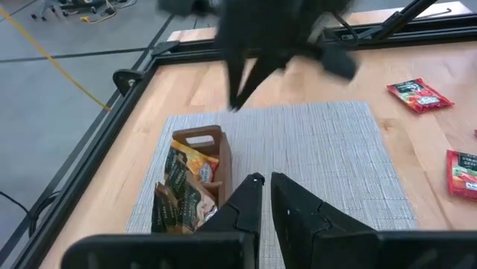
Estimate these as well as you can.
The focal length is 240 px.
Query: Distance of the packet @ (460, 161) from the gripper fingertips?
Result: about 33.4 cm
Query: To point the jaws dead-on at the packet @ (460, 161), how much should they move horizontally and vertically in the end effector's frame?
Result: right: 27.0 cm; down: 7.7 cm
